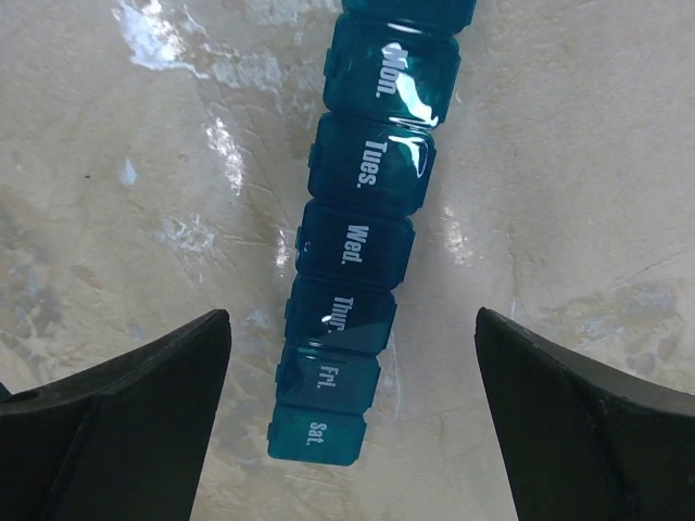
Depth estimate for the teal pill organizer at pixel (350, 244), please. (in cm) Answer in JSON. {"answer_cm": 15.0}
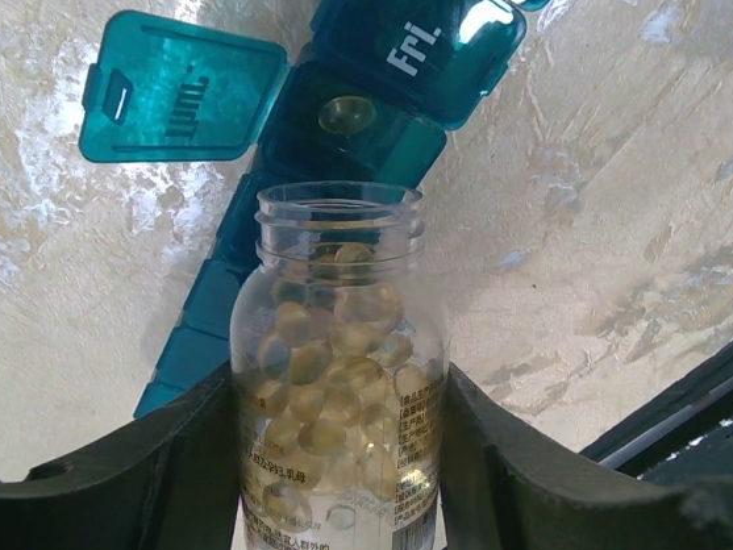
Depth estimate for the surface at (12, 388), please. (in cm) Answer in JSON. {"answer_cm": 20.0}
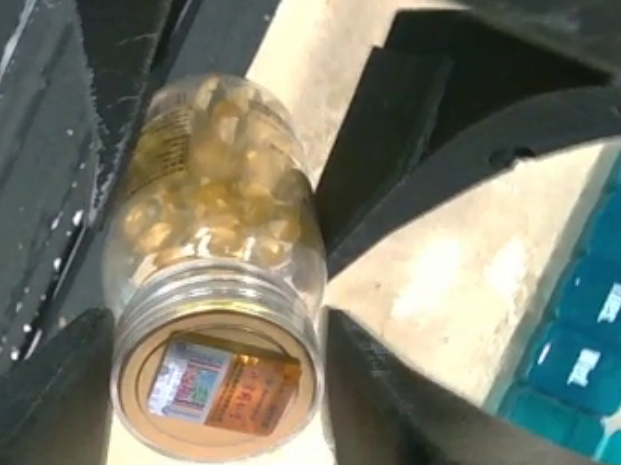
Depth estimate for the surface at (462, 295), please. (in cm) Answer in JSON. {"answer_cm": 32.9}
